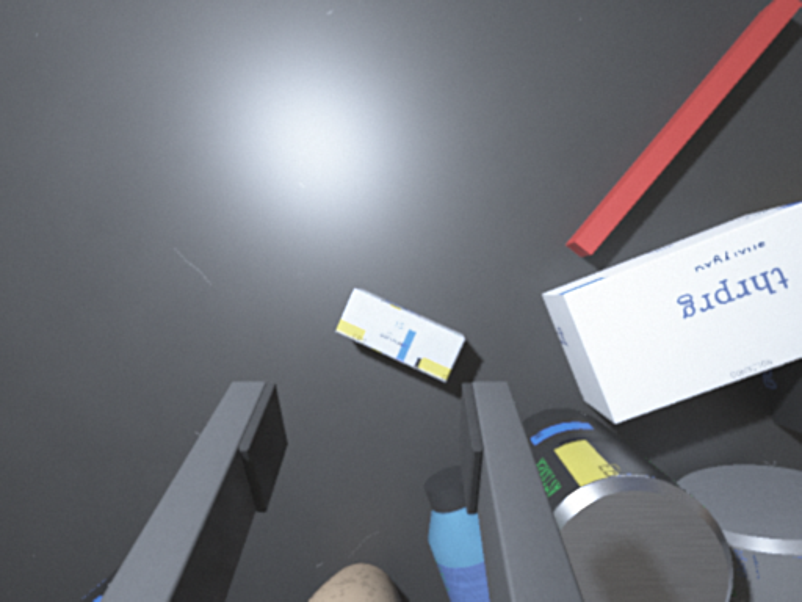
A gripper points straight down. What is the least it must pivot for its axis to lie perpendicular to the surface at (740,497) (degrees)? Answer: 90
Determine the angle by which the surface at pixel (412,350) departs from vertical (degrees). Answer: 90
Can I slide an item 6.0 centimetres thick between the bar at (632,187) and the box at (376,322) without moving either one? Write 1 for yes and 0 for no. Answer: 1
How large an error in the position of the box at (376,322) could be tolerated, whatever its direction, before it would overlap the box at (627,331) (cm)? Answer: 5.5
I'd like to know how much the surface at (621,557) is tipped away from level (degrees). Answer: 0
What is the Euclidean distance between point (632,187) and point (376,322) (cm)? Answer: 16.5
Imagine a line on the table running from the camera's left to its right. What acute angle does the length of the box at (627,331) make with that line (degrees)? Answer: 22
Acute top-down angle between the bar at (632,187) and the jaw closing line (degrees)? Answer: 50
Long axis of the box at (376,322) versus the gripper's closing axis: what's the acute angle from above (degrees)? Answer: 24
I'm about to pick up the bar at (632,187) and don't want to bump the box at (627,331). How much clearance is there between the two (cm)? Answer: 1.3
